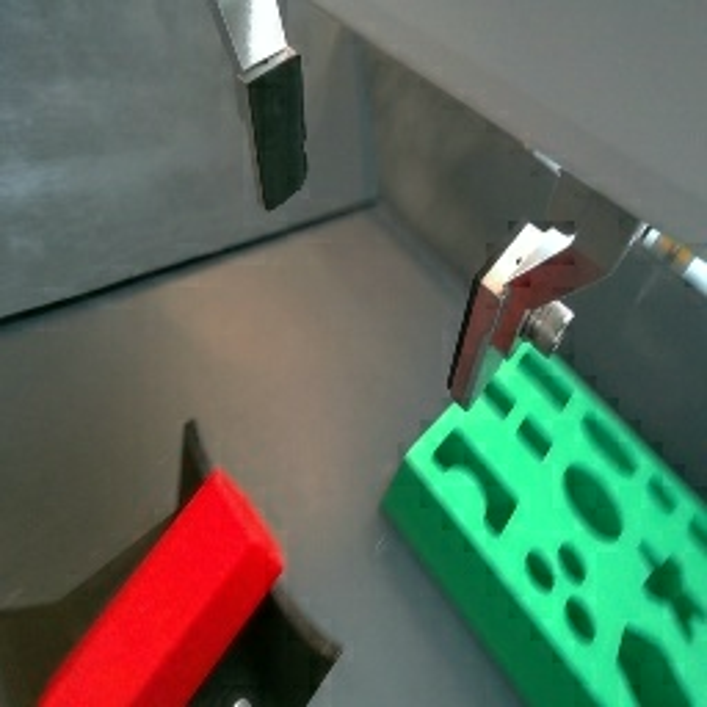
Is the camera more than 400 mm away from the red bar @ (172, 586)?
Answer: no
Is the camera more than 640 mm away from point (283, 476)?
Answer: no
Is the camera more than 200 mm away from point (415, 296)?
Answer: yes
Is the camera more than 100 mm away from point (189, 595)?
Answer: yes
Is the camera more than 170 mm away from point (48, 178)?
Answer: yes
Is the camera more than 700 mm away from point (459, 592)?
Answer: no
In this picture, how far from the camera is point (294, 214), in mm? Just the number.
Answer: 507
